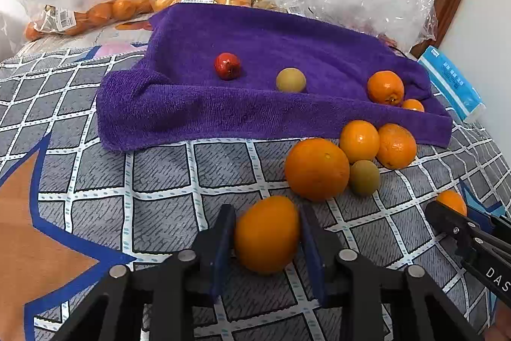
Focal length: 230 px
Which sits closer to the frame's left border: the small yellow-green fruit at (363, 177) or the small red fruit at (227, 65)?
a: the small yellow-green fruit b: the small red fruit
b
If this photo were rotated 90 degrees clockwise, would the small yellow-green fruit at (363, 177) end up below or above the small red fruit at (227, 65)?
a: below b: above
a
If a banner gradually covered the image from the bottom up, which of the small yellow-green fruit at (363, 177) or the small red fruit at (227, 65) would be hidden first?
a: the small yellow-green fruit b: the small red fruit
a
